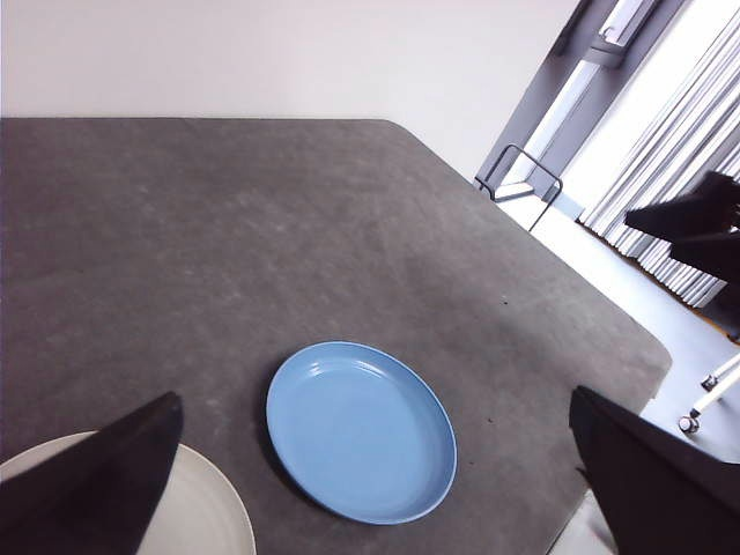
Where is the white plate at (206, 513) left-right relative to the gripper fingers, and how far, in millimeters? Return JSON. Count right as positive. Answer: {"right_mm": -136}
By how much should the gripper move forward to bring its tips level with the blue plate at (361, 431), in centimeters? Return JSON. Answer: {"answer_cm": 33.4}
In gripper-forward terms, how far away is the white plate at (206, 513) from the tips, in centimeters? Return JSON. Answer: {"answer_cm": 21.6}
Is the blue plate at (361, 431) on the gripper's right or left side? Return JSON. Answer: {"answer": "left"}
